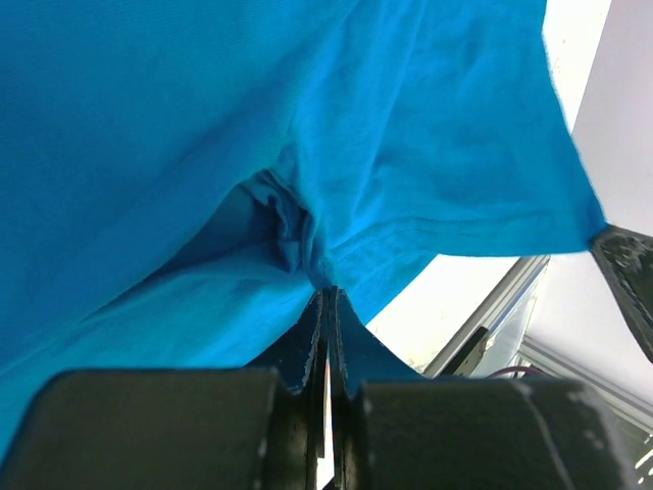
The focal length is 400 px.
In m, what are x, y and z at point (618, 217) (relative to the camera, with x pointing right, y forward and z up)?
(0.360, 0.497, 0.036)

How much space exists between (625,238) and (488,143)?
0.240 feet

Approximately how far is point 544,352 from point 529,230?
2.056 ft

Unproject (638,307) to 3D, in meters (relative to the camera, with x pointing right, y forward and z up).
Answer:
(0.136, 0.176, -0.027)

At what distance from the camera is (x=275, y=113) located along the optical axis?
0.119m

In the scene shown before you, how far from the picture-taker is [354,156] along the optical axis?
152 mm

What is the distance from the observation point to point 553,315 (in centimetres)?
66.8

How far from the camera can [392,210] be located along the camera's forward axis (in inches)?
7.30

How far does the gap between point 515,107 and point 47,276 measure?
0.626ft

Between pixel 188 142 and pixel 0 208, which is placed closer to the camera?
pixel 0 208

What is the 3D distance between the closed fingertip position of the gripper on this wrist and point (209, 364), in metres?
0.054

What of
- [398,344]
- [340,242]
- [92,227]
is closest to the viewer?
[92,227]

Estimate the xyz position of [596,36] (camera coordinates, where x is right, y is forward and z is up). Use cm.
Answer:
(22.6, 33.8, 18.0)

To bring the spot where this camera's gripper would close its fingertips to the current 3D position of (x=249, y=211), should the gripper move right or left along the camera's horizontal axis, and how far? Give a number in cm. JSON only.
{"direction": "left", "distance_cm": 2.6}

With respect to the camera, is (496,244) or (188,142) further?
(496,244)

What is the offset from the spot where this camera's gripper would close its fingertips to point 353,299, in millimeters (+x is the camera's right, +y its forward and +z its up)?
(13, 67, -10)

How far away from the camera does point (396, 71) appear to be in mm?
154

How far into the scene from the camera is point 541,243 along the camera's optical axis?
0.192 m

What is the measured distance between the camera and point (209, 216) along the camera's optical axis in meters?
0.114

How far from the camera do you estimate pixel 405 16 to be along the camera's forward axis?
0.147 meters

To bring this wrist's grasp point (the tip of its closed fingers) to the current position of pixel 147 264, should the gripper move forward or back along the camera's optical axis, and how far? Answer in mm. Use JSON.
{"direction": "back", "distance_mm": 41}

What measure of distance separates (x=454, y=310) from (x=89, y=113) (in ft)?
1.143

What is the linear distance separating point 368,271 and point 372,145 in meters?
0.071

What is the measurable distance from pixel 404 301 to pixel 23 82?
242 mm

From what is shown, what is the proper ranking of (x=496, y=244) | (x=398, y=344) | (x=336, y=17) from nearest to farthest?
(x=336, y=17) → (x=496, y=244) → (x=398, y=344)

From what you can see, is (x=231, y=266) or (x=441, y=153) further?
(x=441, y=153)

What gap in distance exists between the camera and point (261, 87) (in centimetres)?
11.5
